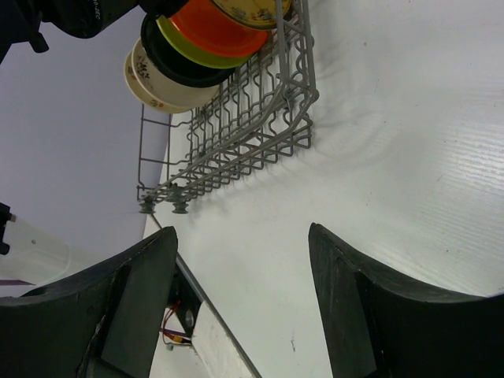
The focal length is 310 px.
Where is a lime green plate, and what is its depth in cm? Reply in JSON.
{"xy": [183, 45], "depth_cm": 40.1}
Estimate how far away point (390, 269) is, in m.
0.091
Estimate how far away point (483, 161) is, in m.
0.203
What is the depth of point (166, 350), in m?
0.589
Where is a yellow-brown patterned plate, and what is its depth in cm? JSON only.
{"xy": [253, 13], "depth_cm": 36.0}
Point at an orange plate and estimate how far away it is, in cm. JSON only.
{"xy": [200, 21], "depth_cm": 38.8}
